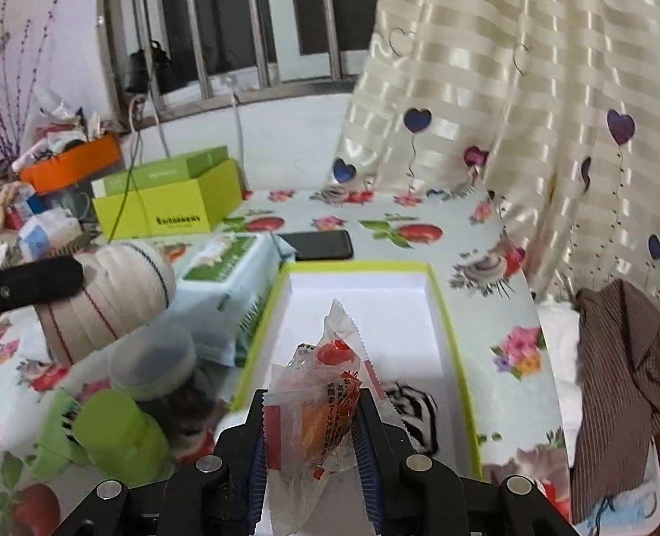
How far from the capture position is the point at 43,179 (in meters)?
0.564

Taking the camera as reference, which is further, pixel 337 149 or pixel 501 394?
pixel 337 149

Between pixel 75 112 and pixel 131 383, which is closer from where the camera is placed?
pixel 131 383

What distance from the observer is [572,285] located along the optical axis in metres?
0.565

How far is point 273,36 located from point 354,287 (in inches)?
22.38

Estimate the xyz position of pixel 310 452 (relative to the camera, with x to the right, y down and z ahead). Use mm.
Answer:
(-6, 59, 96)

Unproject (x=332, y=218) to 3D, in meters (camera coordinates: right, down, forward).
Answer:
(0.004, -0.081, 0.543)

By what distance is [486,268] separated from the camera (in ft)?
1.183

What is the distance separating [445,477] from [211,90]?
0.755 meters

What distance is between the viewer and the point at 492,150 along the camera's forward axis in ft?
1.573

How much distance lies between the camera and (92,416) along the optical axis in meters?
0.160

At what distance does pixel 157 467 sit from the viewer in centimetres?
17.4

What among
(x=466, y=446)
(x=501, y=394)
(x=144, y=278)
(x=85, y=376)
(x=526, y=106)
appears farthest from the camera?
(x=526, y=106)

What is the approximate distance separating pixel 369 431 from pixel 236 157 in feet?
2.186

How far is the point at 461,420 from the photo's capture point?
0.192 meters

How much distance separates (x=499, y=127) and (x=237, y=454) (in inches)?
21.76

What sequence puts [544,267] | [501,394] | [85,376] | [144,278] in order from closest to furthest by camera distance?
[144,278] → [501,394] → [85,376] → [544,267]

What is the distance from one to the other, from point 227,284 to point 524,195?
522mm

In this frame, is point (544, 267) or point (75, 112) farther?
point (75, 112)

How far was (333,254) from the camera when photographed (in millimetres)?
417

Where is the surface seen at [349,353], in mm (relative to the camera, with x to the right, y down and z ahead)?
(8, 33, 128)

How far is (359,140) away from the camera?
1.814ft

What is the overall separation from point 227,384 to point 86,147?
696mm
